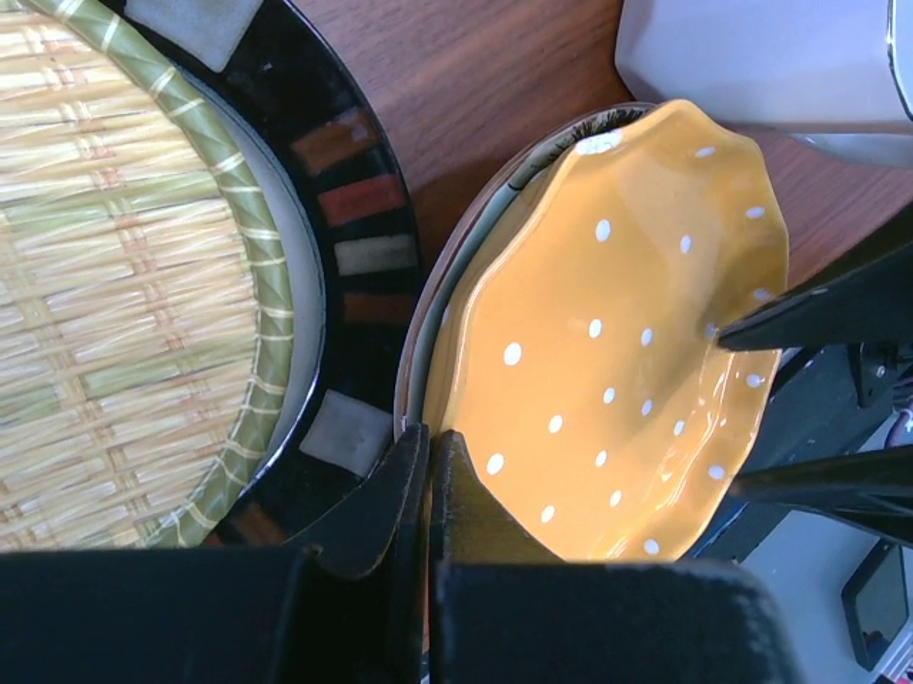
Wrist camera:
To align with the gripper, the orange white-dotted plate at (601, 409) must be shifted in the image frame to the left.
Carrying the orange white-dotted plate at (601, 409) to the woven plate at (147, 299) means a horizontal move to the left in the frame.
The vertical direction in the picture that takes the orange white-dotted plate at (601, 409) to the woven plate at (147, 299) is up.
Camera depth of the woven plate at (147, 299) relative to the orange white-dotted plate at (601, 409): closer.
